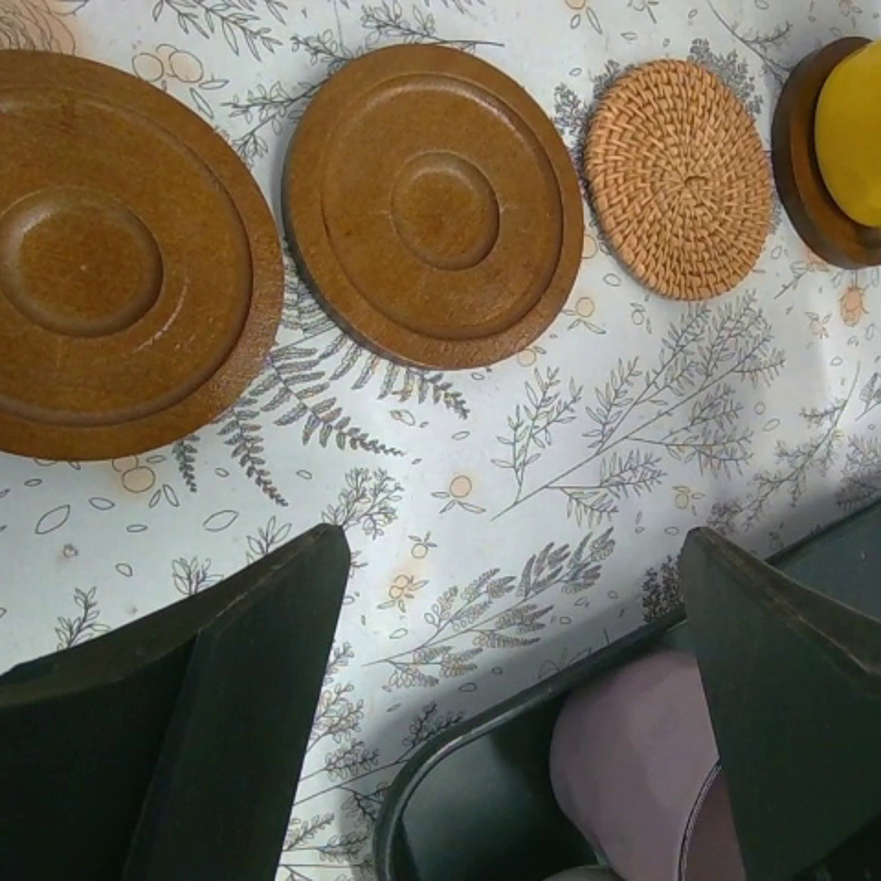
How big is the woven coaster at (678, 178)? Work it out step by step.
Real span: about 10.0 cm
Opposite edges: (640, 63), (718, 296)
Apparent span = sqrt((718 - 640)^2 + (296 - 63)^2) = 246 px
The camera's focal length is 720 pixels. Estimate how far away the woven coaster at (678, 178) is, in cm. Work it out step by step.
Distance from the camera = focal length * real span / apparent span = 720 * 10.0 / 246 = 29.3 cm
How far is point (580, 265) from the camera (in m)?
0.28
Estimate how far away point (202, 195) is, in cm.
20.8
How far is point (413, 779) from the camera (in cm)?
23.6
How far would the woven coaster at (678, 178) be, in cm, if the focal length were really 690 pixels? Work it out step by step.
Distance from the camera = focal length * real span / apparent span = 690 * 10.0 / 246 = 28.0 cm
